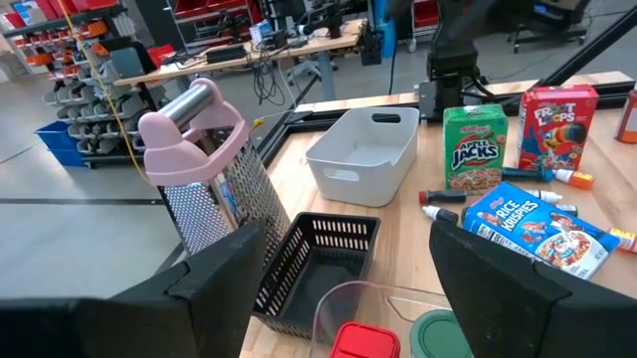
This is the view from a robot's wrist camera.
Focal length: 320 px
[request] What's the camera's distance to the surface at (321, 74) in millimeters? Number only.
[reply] 2432
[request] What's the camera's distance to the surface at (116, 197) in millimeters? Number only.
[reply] 2519
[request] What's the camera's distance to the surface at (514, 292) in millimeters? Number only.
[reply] 67
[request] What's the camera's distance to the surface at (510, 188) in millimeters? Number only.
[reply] 385
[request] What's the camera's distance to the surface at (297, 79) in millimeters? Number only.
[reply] 3682
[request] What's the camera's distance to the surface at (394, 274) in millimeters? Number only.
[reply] 386
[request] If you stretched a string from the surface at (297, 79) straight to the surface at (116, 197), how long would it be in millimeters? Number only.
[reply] 2196
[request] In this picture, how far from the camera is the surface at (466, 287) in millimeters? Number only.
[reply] 85
